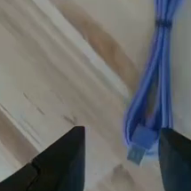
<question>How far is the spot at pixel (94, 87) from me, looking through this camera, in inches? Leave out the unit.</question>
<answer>8.7</answer>
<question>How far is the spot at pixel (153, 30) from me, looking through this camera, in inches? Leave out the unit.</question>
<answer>8.2</answer>
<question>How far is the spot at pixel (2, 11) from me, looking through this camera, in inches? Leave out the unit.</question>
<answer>8.7</answer>
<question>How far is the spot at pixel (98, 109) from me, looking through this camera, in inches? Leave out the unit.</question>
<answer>8.7</answer>
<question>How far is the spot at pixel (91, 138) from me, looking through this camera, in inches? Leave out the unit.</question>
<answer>8.9</answer>
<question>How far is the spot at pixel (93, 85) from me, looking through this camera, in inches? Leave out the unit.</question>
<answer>8.7</answer>
